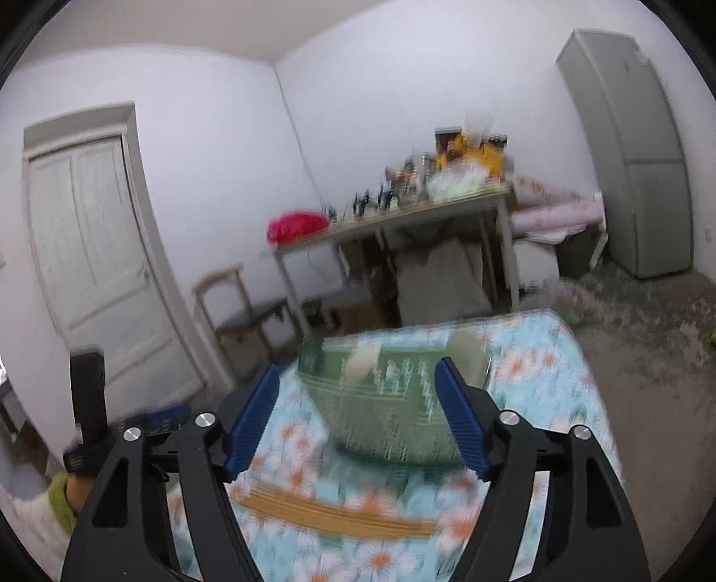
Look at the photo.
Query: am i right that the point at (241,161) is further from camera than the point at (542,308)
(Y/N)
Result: Y
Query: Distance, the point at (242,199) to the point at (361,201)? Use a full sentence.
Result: The 3D distance between the point at (242,199) and the point at (361,201) comes to 0.95 meters.
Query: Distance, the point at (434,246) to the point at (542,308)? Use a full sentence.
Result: The straight-line distance between the point at (434,246) and the point at (542,308) is 0.94 meters.
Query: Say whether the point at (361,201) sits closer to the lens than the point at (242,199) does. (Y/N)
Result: Y
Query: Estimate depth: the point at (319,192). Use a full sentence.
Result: The camera is separated from the point at (319,192) by 2.57 meters.
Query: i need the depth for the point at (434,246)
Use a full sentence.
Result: Relative to the camera, the point at (434,246) sits at a depth of 1.90 meters.
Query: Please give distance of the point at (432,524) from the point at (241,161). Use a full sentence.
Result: From the point at (432,524) to the point at (241,161) it is 2.33 meters.
